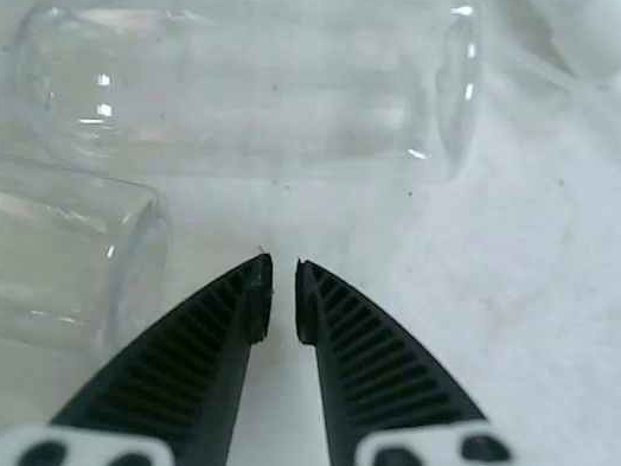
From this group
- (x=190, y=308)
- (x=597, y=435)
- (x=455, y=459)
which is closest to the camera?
(x=455, y=459)

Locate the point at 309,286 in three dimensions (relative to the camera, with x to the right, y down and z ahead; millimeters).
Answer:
(0, 12, 119)

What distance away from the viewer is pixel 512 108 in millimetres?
162

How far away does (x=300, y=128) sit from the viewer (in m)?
0.161

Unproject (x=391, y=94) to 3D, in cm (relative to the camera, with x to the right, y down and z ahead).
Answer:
(2.4, -4.2, 15.9)

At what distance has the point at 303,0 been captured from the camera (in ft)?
0.529

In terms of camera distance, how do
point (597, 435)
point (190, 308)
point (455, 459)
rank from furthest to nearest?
1. point (597, 435)
2. point (190, 308)
3. point (455, 459)

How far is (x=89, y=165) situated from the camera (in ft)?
0.539

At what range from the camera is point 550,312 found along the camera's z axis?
6.26 inches

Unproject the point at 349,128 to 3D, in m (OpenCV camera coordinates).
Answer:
(0.012, -0.031, 0.160)

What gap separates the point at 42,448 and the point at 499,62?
15.3 centimetres

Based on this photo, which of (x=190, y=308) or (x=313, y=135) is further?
(x=313, y=135)

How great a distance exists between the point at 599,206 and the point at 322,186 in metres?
0.083

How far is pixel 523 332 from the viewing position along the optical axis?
6.25 inches

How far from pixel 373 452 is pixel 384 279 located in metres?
0.089

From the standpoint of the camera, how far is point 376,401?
0.088m

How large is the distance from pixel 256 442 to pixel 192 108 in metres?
0.100

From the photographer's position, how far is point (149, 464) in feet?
0.233

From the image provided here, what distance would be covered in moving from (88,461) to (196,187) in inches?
4.03

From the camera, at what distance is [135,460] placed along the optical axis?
71mm

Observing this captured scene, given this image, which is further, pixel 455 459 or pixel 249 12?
pixel 249 12

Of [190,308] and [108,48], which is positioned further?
[108,48]

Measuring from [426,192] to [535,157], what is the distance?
0.113 ft
